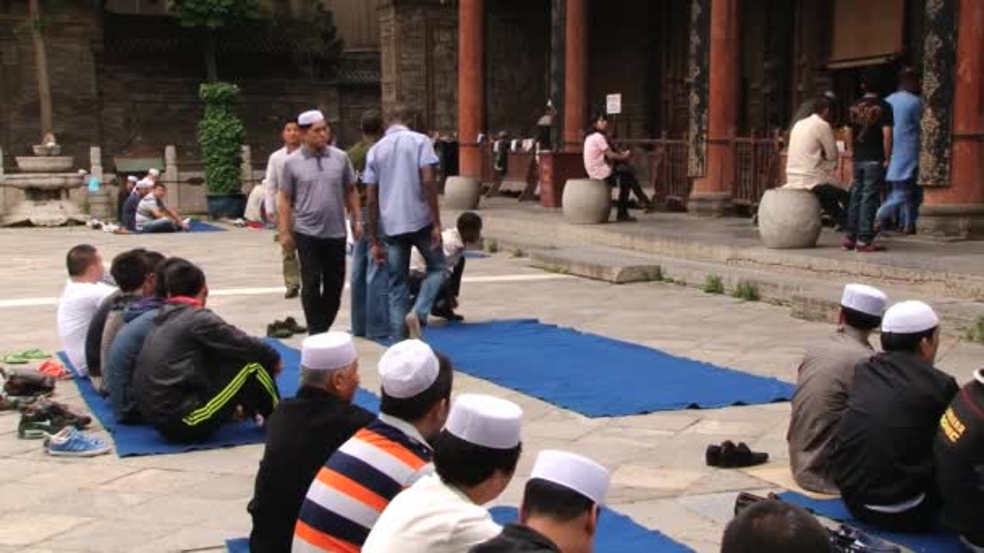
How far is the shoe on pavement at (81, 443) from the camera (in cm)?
600.4
